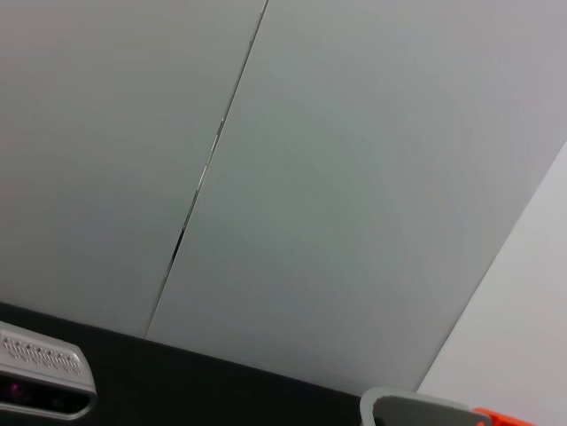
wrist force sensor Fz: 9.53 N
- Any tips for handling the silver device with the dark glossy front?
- Hold it by the sides of its casing and keep the gripper off the glossy front so it doesn't get scratched.
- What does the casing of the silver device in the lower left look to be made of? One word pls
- Metal
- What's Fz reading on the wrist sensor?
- Fz is reading 9.53 N.
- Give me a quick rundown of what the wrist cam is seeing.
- Mostly smooth grey panels with a thin seam running between two of them, and a paler surface off to the right. A black area runs along the bottom, with a silver device with a perforated top at the lower left. A grey rounded part with a bit of bright orange pokes in at the bottom right.
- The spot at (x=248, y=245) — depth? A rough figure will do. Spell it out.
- sixty-eight centimetres
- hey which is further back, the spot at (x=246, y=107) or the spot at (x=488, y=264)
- the spot at (x=488, y=264)
